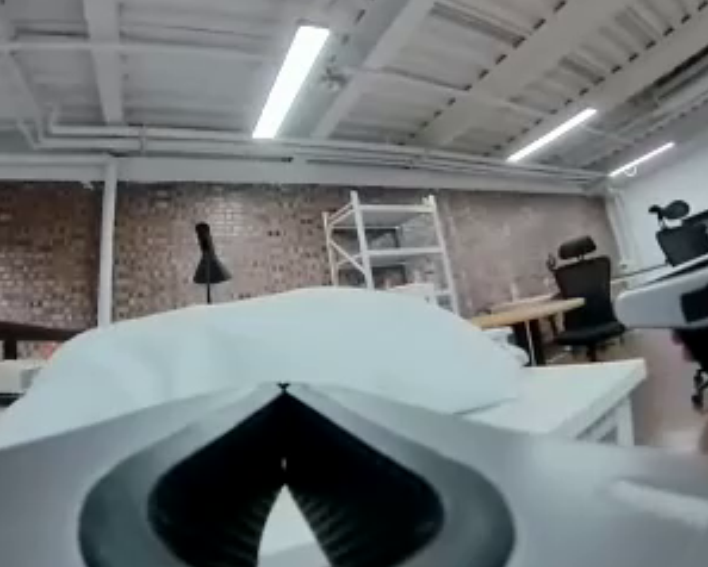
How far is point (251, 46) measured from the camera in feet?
7.353

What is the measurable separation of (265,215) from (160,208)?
3.339 ft

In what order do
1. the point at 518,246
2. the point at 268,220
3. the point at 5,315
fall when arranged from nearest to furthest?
the point at 5,315 < the point at 268,220 < the point at 518,246

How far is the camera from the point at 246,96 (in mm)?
2834

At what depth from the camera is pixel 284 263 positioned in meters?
3.408

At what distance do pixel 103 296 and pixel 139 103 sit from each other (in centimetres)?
173.9

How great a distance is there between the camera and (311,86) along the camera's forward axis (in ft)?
9.530

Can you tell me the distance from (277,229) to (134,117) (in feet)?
5.833

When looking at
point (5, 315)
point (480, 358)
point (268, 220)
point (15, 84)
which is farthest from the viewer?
point (268, 220)

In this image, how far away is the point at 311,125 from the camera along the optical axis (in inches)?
124.00

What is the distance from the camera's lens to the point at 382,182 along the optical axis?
4096 mm

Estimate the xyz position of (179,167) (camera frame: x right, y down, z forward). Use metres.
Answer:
(-1.627, -1.069, 3.005)

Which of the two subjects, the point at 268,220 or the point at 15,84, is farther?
the point at 268,220

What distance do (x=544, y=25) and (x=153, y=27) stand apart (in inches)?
126.23

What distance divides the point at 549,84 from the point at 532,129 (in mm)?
901

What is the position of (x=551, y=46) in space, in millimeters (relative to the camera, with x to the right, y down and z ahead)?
(1830, -1938, 2634)

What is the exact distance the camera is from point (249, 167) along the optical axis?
3.358 meters

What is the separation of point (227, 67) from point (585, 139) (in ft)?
16.453

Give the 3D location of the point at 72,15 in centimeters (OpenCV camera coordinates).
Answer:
(-176.3, -169.4, 144.5)

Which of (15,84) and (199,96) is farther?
(199,96)

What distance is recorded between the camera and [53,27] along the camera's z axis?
1462 mm

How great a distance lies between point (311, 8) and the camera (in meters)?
2.018

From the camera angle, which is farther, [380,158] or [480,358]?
[380,158]
